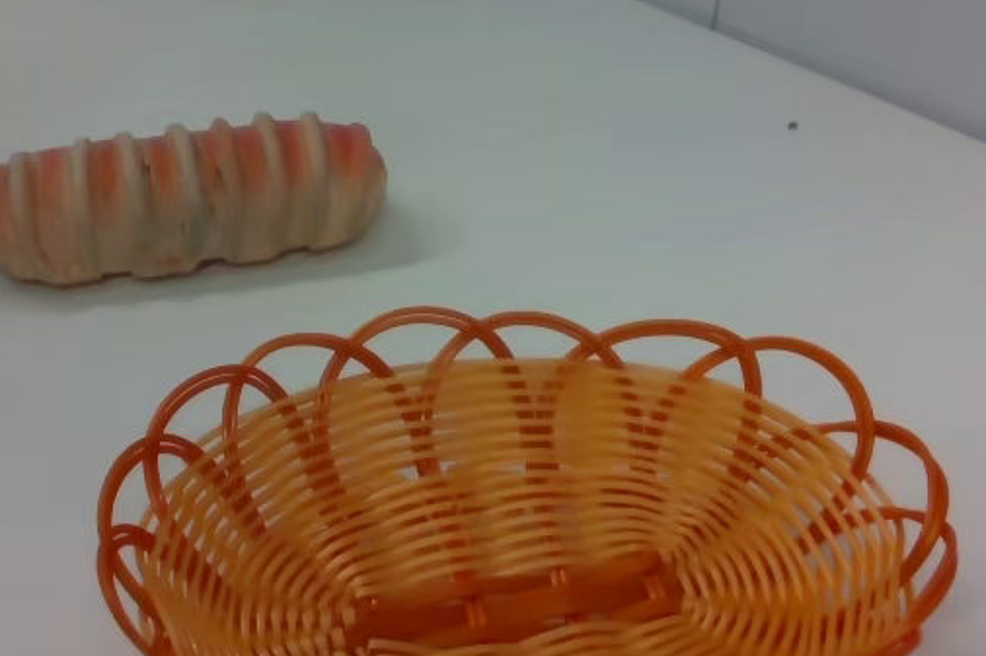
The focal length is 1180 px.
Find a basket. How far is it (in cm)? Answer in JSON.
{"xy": [585, 542], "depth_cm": 28.2}
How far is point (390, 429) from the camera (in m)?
0.301
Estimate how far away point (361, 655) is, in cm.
25.9
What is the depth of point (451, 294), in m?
0.397
